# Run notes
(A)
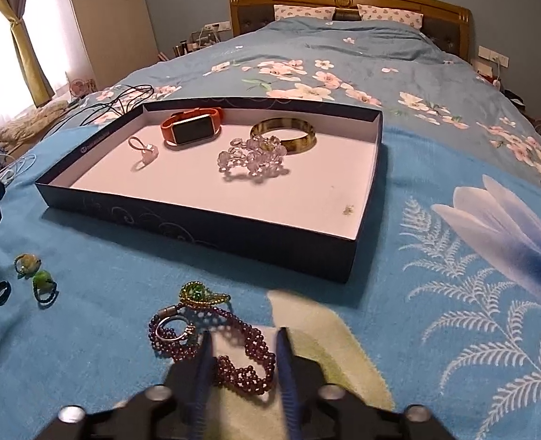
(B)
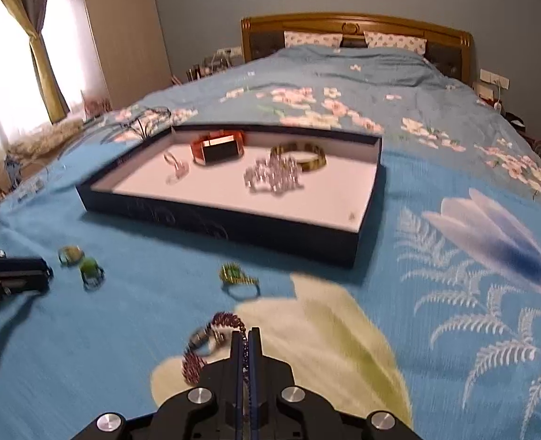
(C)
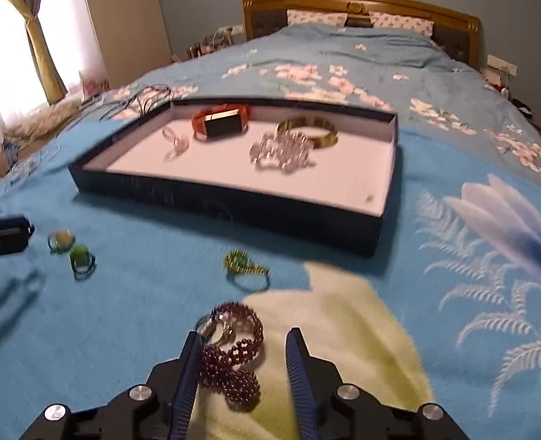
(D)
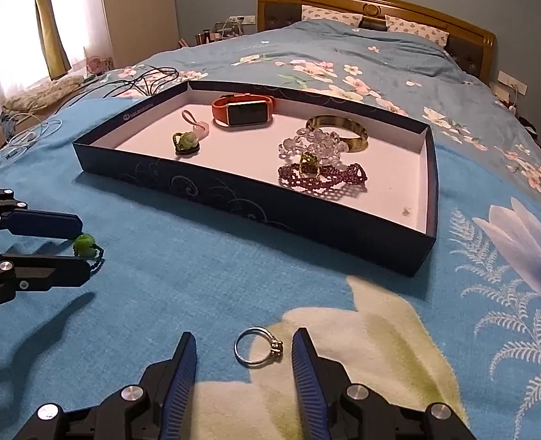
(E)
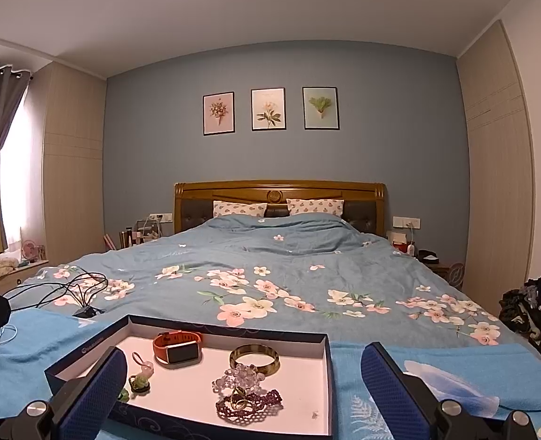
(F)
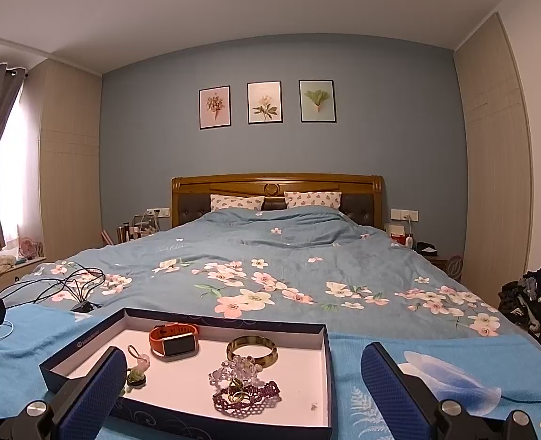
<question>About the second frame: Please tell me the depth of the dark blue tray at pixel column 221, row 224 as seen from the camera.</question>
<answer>about 8.4 inches</answer>
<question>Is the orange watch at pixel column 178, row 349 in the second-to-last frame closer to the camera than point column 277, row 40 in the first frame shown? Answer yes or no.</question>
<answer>yes</answer>
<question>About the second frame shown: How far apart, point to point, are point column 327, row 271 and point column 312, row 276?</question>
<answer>about 0.4 inches</answer>
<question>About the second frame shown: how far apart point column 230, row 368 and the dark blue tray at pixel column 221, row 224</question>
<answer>about 5.4 inches</answer>
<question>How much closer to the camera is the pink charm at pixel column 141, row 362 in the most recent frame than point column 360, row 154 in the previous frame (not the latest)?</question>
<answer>80.0 inches</answer>
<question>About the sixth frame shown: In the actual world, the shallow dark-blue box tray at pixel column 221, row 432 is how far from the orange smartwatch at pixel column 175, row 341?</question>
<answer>about 6.3 inches</answer>
